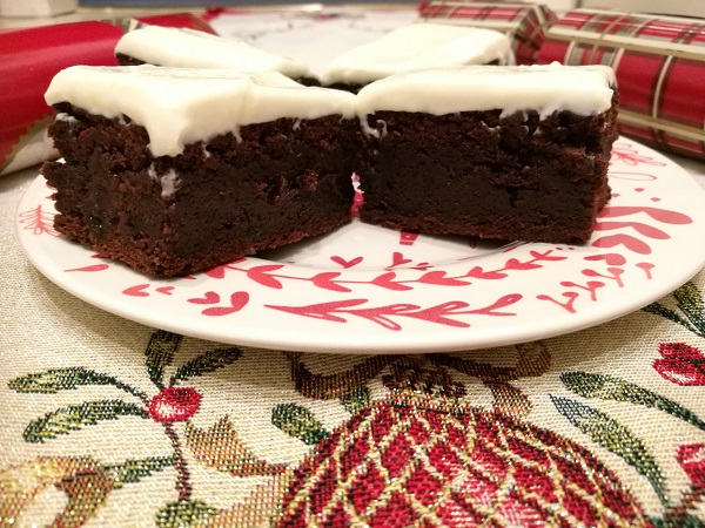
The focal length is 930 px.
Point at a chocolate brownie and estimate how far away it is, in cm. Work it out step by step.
Location: (197, 164)
Endpoints: (45, 164), (357, 164)
Size in the image = 357 − 45 = 312 px
Real size ≈ 7.8 cm
Distance = focal length × real size / size in the image = 930 × 7.8 / 312 = 23.2 cm
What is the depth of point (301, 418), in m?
0.190
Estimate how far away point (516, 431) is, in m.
0.186
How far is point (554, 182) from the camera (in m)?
0.249
